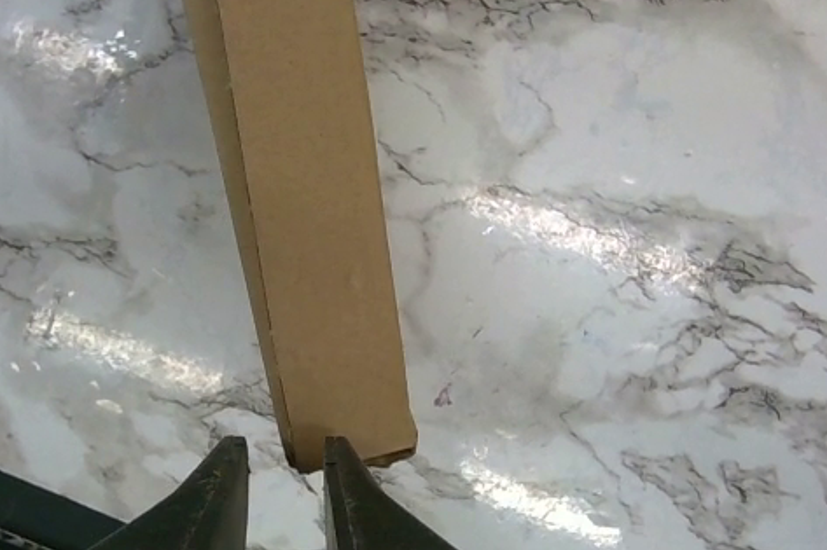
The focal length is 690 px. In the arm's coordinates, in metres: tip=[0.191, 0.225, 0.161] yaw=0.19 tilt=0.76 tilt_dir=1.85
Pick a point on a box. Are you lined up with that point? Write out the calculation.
Box: at (266, 0)
Spot straight below the gripper: (288, 443)
Gap right in the image ≈ -0.002 m
Gap up in the image ≈ 0.094 m
Image right, in the arm's axes = (cos(yaw), sin(yaw)) = (cos(0.19), sin(0.19)) = (0.982, 0.189)
Image up, in the arm's axes = (-sin(yaw), cos(yaw)) = (-0.189, 0.982)
Move = gap right · image right + gap up · image up = -0.002 · (0.982, 0.189) + 0.094 · (-0.189, 0.982) = (-0.020, 0.092) m
New position = tip + move = (0.191, 0.225) + (-0.020, 0.092) = (0.171, 0.317) m
Length of the move = √((-0.020)² + 0.092²) = 0.094 m
Lined up (within 0.02 m)? 0.094 ≥ 0.02, so no
